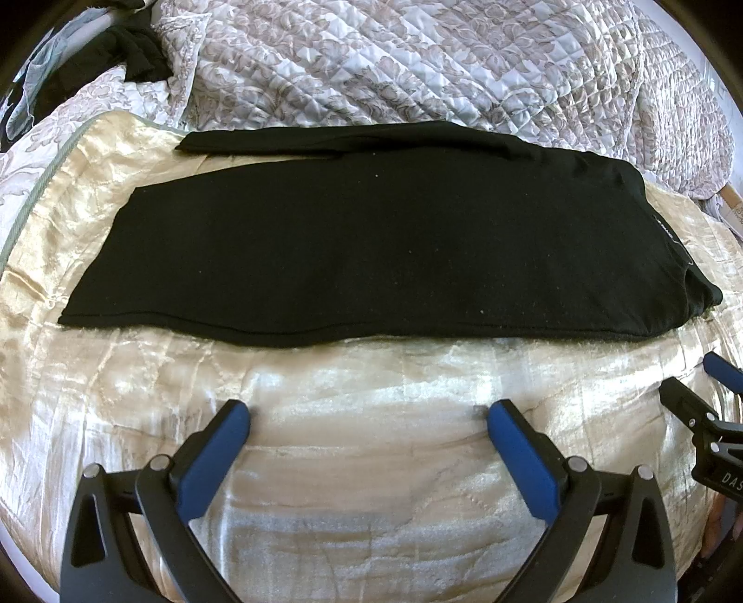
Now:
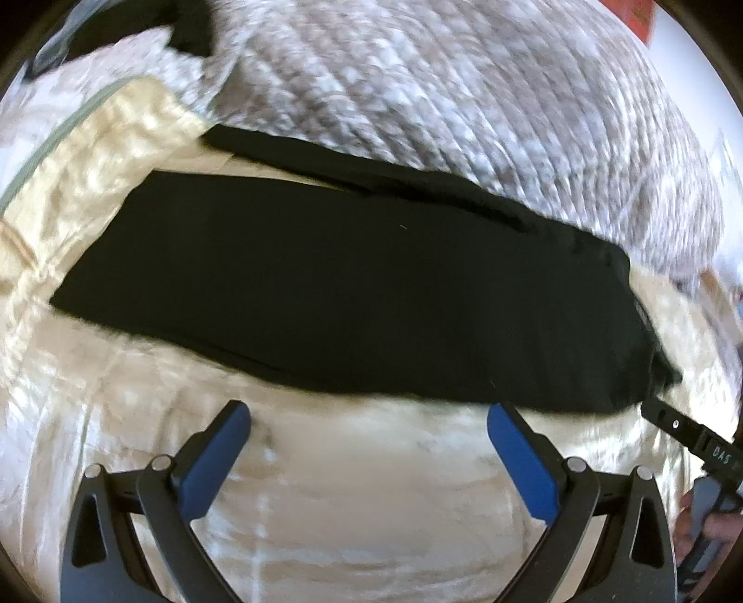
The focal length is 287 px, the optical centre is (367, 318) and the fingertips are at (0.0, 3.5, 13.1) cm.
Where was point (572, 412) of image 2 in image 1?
[596, 340]
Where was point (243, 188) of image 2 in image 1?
[220, 180]
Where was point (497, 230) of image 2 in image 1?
[485, 162]
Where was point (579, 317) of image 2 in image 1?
[591, 234]
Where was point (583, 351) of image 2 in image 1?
[600, 270]
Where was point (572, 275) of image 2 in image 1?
[577, 195]
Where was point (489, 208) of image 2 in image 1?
[471, 142]
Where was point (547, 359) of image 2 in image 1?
[555, 281]
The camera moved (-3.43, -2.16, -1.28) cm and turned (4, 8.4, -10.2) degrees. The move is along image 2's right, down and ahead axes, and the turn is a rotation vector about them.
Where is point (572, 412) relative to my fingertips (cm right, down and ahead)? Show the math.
In image 1: (596, 340)
Lens distortion: too large to triangulate
Depth by eye ≈ 14.7 cm
Right of the camera ≈ 13.6 cm
Down from the camera ≈ 6.3 cm
From the fingertips = (right, down, depth) - fingertips = (13.6, 6.3, 14.7) - (0.0, 3.5, 13.1) = (13.6, 2.8, 1.6) cm
Between the fingers? no
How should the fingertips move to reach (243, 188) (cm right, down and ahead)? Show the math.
In image 1: (220, 180)
Lens distortion: too large to triangulate
Depth by eye ≈ 19.7 cm
Right of the camera ≈ -9.9 cm
Down from the camera ≈ -10.4 cm
From the fingertips = (right, down, depth) - fingertips = (-9.9, -10.4, 19.7) - (0.0, 3.5, 13.1) = (-9.9, -13.9, 6.6) cm
Between the fingers? no
